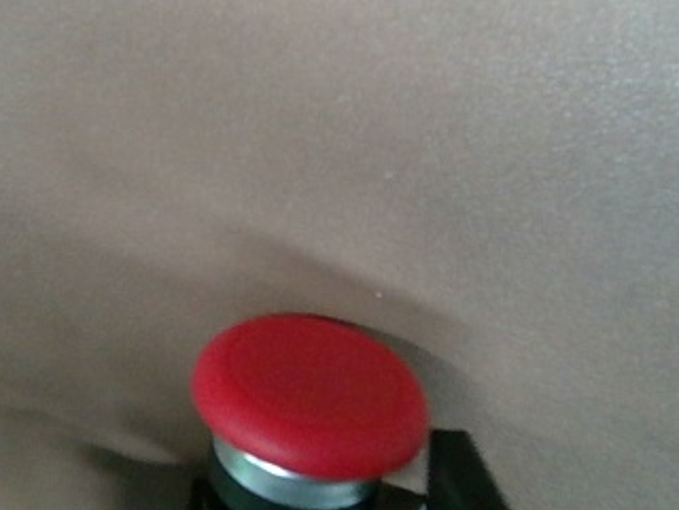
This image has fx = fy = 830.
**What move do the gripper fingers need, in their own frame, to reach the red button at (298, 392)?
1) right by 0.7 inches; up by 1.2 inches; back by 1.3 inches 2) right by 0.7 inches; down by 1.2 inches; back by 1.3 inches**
1) right by 0.7 inches; up by 1.2 inches; back by 1.3 inches

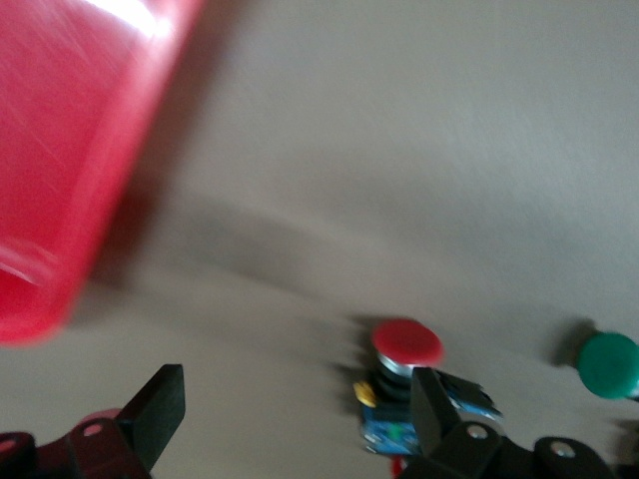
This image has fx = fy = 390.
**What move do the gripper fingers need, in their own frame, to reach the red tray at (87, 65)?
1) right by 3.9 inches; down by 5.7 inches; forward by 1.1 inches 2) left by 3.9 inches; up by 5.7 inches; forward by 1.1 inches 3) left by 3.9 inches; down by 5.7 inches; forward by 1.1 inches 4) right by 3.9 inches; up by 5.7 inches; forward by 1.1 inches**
2) left by 3.9 inches; up by 5.7 inches; forward by 1.1 inches

